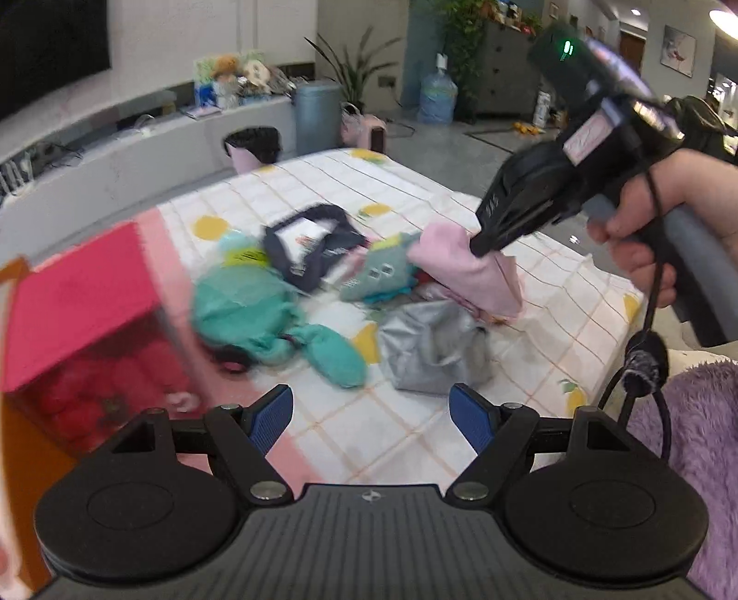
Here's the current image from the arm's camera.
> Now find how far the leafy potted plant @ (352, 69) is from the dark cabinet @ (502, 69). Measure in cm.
Roughly 143.0 cm in a straight line.
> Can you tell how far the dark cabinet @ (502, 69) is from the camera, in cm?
The depth is 220.9 cm.
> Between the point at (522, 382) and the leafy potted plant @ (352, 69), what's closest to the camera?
Should be the point at (522, 382).
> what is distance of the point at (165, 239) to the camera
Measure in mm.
Approximately 377 mm.
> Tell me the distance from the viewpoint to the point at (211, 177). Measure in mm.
Roughly 1443 mm.
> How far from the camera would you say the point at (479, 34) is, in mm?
It's about 1876 mm away.
